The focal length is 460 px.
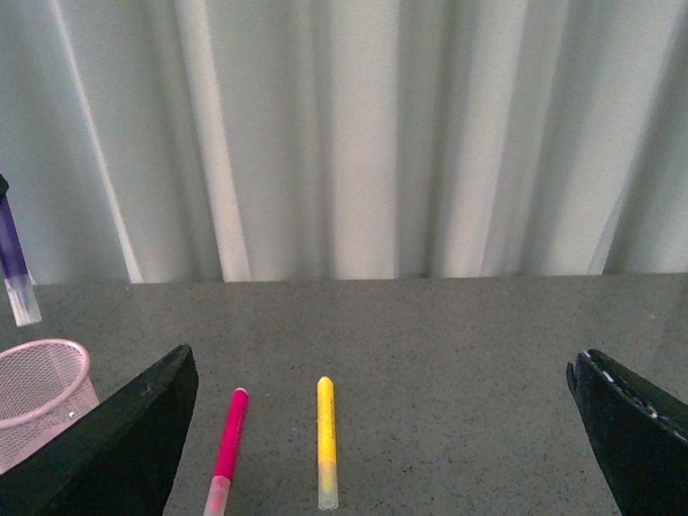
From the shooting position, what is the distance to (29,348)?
0.36 metres

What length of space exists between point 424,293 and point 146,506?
56.0cm

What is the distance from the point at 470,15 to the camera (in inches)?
20.13

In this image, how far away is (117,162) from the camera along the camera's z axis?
1.809ft

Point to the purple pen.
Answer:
(7,241)

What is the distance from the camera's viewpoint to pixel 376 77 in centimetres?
51.6

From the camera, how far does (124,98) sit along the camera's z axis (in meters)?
0.53

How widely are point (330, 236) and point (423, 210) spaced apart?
136 millimetres

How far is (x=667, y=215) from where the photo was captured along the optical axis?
24.86 inches

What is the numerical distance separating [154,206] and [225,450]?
35.4 centimetres

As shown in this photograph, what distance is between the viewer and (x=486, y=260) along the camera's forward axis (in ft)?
2.12

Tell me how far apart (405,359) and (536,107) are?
0.35 m

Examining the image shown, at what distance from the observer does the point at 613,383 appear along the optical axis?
8.5 cm

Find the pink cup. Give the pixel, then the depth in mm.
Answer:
(28,397), 366 mm

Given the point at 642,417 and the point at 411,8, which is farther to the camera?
the point at 411,8

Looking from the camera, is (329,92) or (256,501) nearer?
(256,501)

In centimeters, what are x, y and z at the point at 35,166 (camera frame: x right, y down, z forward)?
(-40.2, -11.9, 58.9)

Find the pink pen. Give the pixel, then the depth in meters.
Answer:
(226, 441), 0.398 meters

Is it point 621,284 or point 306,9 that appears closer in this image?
point 306,9

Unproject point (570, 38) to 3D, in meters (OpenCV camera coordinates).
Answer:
(0.264, -0.255, 0.532)
